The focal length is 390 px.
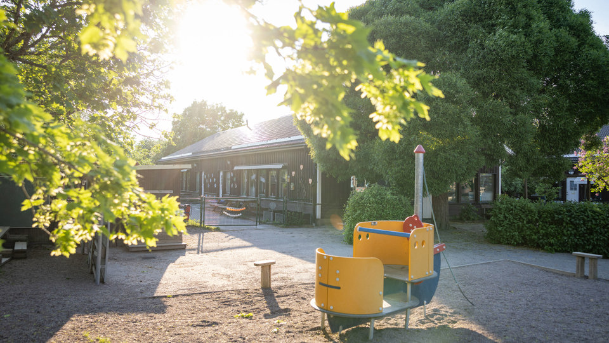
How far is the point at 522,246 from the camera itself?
10.8 metres

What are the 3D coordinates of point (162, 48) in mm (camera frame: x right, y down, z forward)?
(-3023, -2606, 8180)

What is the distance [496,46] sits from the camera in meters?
10.5

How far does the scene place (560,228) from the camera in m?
9.98

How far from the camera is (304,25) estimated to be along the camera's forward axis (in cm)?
222

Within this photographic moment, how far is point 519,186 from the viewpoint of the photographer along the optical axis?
3206 centimetres

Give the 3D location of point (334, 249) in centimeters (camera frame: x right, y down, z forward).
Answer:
(76, 195, 968)

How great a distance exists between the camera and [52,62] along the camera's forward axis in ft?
24.0

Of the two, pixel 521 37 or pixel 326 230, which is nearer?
pixel 521 37

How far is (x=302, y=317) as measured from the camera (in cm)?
482

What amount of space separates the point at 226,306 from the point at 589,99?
12097mm

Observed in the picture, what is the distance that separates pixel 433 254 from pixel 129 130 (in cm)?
735

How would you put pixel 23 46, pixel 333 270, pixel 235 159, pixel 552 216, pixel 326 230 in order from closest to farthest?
pixel 333 270, pixel 23 46, pixel 552 216, pixel 326 230, pixel 235 159

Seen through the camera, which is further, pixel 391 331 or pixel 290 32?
pixel 391 331

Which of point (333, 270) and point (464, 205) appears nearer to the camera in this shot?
point (333, 270)

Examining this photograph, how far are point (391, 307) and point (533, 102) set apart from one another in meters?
9.20

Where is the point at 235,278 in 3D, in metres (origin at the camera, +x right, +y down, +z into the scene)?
(-1.21, 1.86, 6.70)

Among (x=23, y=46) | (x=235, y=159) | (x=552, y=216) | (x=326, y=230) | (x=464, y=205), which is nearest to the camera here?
(x=23, y=46)

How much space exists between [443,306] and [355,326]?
162 centimetres

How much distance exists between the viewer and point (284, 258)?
855 centimetres

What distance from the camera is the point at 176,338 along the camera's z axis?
13.3ft

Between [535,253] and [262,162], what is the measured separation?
12.7 metres

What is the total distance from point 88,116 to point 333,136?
772cm
